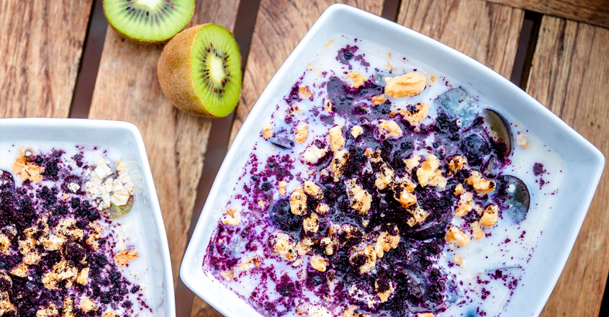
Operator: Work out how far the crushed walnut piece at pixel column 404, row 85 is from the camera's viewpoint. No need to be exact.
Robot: 29 centimetres.
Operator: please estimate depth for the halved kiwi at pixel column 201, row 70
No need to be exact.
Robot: Around 30 centimetres.
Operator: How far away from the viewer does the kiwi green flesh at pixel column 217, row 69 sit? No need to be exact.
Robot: Maybe 31 centimetres.
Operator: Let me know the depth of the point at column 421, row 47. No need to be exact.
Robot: 29 centimetres, roughly.
